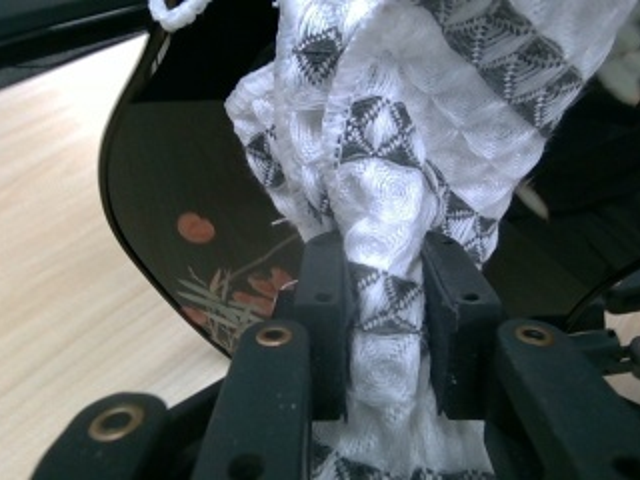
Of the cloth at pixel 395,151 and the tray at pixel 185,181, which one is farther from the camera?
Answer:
Probably the tray.
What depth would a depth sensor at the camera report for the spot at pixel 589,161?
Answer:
Around 11.8 cm.
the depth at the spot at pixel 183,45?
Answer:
About 11.4 cm.
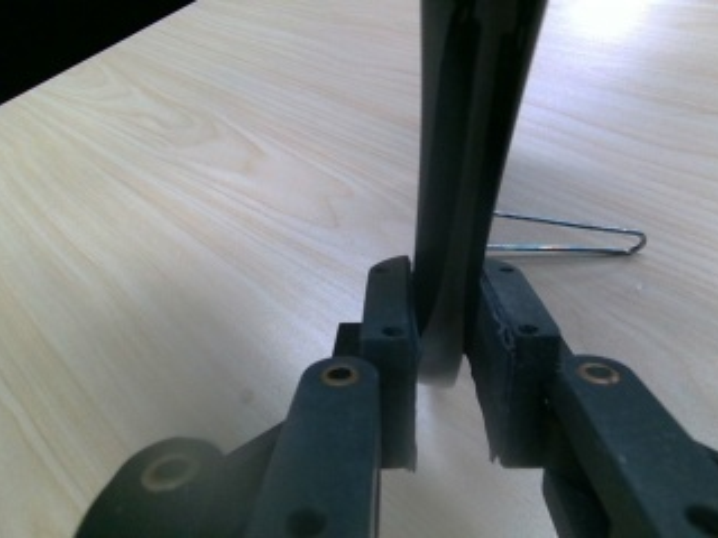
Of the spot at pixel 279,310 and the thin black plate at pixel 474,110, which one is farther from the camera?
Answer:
Probably the spot at pixel 279,310.
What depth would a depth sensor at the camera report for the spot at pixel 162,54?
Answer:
Around 43.6 cm.
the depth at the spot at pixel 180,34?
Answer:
About 45.7 cm.
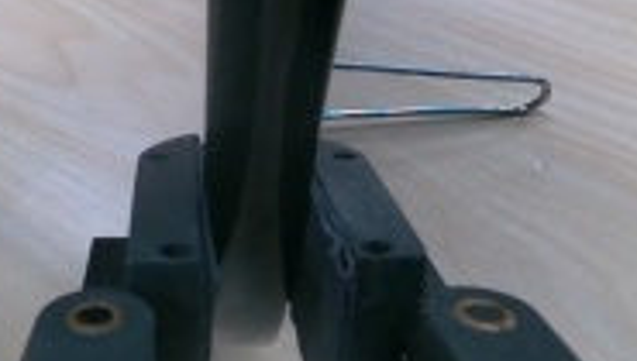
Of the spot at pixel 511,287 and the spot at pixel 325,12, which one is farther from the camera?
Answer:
Probably the spot at pixel 511,287.
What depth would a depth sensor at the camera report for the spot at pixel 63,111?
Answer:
Around 22.5 cm.
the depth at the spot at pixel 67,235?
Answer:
About 19.8 cm.
